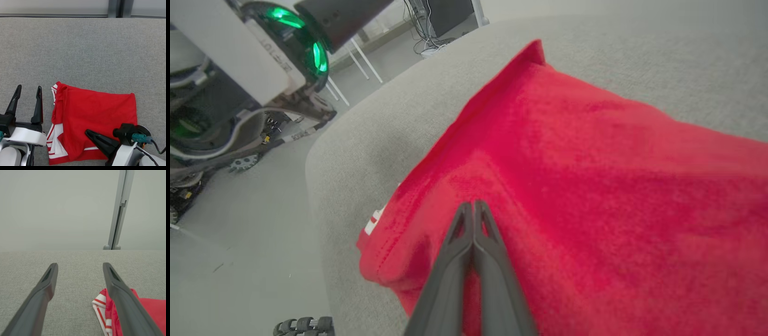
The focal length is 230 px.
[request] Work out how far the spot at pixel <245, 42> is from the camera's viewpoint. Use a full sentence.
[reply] The distance from the camera to the spot at pixel <245, 42> is 90mm.
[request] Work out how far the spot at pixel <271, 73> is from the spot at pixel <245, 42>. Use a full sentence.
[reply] distance from the spot at pixel <271, 73> to the spot at pixel <245, 42> is roughly 14mm
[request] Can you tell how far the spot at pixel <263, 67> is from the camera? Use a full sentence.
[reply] The spot at pixel <263, 67> has a depth from the camera of 95mm.
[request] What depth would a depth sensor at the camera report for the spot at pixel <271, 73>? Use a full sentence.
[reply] Seen from the camera, the spot at pixel <271, 73> lies at a depth of 97mm.
